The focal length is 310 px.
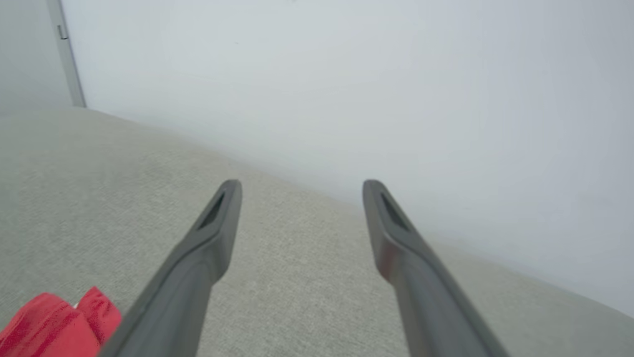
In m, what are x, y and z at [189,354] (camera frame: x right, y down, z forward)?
(-0.028, 0.038, 0.065)

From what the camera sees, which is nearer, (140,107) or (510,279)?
(510,279)

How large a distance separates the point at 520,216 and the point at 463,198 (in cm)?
8.9

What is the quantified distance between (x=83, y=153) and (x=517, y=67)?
2.121 feet

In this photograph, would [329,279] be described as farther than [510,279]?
No

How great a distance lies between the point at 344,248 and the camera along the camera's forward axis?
369 mm

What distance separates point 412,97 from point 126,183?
44.7cm

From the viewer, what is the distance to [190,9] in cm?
59.5

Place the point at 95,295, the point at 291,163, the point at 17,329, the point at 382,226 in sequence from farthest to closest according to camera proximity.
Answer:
the point at 291,163
the point at 95,295
the point at 17,329
the point at 382,226

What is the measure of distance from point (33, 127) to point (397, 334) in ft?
2.128

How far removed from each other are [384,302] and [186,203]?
0.260 meters

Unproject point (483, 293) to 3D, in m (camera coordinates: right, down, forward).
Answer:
(0.187, 0.130, 0.358)

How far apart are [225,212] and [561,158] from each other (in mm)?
537

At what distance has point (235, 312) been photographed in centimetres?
26.9

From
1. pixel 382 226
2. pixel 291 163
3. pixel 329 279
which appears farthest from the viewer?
pixel 291 163

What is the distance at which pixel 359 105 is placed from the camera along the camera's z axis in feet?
1.780

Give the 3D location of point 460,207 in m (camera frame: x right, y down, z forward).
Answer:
(0.249, 0.050, 0.550)

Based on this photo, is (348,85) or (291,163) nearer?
(348,85)

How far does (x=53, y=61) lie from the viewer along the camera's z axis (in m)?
0.764

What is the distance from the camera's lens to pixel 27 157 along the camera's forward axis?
40.6 cm

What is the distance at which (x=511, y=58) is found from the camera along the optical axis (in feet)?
1.424

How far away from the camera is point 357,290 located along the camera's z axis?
31.8 centimetres

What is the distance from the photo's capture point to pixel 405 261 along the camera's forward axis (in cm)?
7.9
